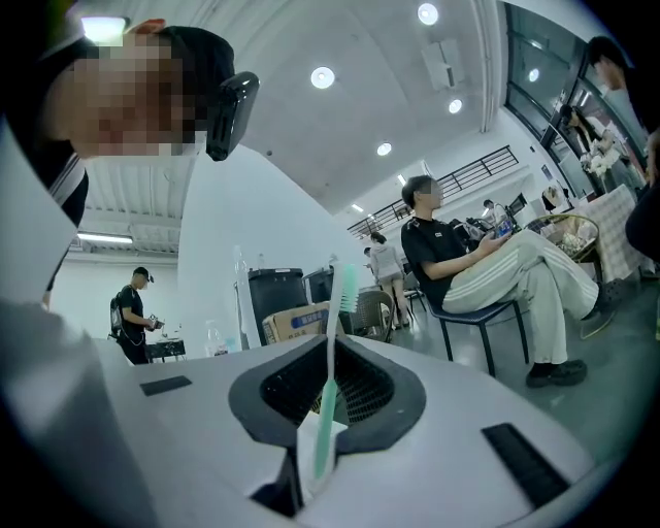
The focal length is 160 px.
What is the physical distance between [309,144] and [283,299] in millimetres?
4855

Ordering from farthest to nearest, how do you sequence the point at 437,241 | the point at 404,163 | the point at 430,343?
1. the point at 404,163
2. the point at 430,343
3. the point at 437,241

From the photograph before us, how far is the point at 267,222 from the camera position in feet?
5.911

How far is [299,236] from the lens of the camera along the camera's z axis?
2250mm

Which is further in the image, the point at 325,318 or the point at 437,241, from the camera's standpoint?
the point at 325,318

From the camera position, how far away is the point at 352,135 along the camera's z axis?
4.002 metres

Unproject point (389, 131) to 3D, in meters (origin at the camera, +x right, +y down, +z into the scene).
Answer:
(1.815, -4.026, 3.900)

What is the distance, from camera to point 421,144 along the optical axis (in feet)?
14.174

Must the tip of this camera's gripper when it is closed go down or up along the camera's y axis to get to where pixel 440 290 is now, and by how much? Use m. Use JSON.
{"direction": "down", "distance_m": 0.107}

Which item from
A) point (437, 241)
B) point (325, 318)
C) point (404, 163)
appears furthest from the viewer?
point (404, 163)

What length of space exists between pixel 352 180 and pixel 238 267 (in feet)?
21.012

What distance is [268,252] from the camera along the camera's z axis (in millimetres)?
1600

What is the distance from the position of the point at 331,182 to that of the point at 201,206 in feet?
18.086

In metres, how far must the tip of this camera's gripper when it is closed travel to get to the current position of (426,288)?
0.900

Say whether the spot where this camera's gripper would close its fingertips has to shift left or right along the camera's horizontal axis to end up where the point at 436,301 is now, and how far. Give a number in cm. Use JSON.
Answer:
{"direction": "right", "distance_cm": 59.8}

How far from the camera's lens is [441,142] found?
413.6 centimetres

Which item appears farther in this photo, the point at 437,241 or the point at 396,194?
the point at 396,194

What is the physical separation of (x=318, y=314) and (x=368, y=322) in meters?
0.376

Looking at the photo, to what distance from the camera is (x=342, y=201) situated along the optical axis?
657.8 cm

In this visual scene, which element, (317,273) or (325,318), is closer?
(325,318)

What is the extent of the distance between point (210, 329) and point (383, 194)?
686.9 centimetres

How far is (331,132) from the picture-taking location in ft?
12.653

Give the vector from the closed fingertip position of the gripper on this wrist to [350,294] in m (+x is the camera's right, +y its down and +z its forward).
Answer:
(0.020, -0.029, 0.002)

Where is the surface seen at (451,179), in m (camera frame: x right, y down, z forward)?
(3.972, -2.657, 4.084)

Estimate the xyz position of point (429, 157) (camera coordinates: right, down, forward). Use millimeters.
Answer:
(3627, -3800, 4586)

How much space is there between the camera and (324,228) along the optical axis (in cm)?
310.3

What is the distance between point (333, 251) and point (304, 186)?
375.9 centimetres
